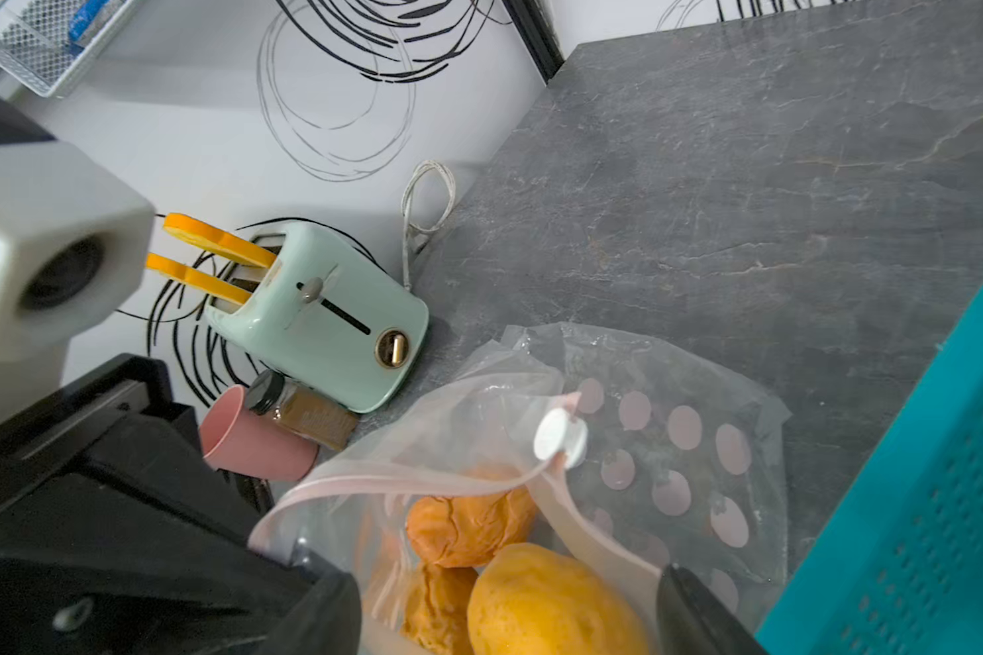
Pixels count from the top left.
> How far left/right, up/down and in/out from the fingertips is the teal slotted basket located at (963, 614), in centimeters?
right 19.1, then down 9.3, then forward 5.8
> Horizontally speaking, is the bag located at (672, 493) right of the tool tip? (Y/N)
Y.
> Forward gap along the gripper's axis between gripper tips and the bag located at (672, 493), in centimeters? Just the number.
14.5
